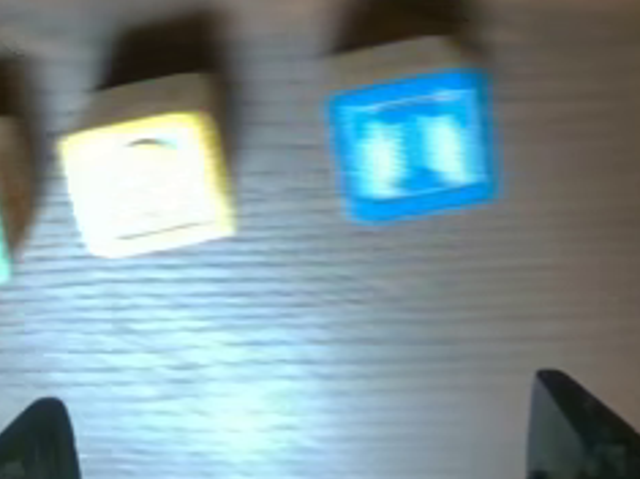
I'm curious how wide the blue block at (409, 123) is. 3.3 centimetres
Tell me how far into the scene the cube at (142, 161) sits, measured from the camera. 18.7 centimetres
